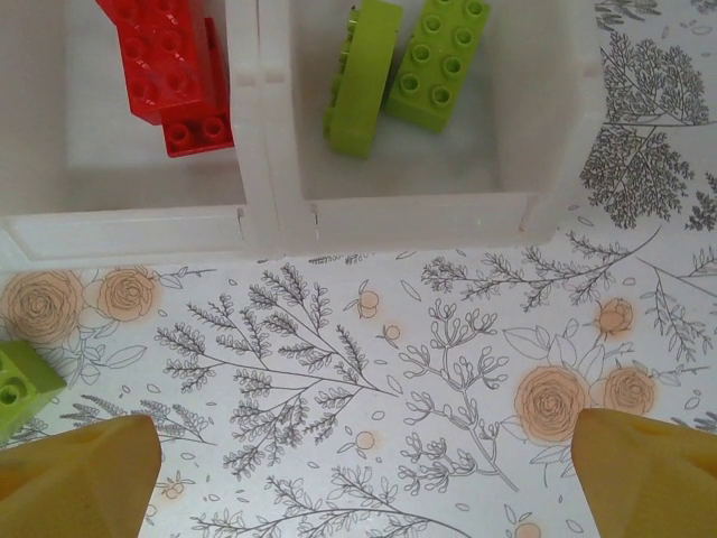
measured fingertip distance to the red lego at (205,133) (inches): 6.4
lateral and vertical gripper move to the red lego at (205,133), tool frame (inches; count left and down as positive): 2.8, -1.7
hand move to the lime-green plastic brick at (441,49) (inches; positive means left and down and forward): -1.5, -3.1, 6.5
